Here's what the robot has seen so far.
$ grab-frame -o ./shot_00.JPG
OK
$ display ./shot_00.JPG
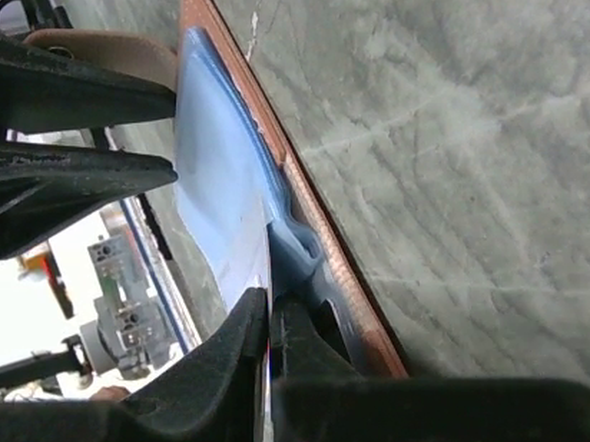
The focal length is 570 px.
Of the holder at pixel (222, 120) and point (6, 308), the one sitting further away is point (6, 308).
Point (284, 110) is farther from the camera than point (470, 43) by 2.2 in.
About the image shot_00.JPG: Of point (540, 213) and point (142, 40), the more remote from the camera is point (142, 40).
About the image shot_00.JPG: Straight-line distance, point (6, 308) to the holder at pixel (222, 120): 122.8 in.
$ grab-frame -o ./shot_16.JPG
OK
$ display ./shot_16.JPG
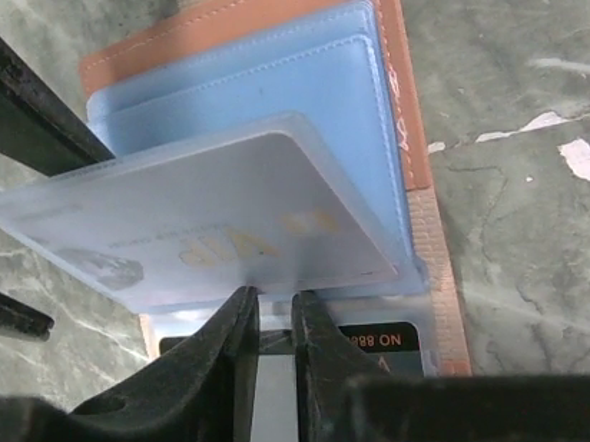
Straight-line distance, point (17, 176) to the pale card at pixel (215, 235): 4.8 in.
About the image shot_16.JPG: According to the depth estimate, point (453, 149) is 5.1 in from the camera.
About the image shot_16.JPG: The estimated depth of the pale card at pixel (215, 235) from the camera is 5.0 in.
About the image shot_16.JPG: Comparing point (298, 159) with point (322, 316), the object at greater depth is point (322, 316).
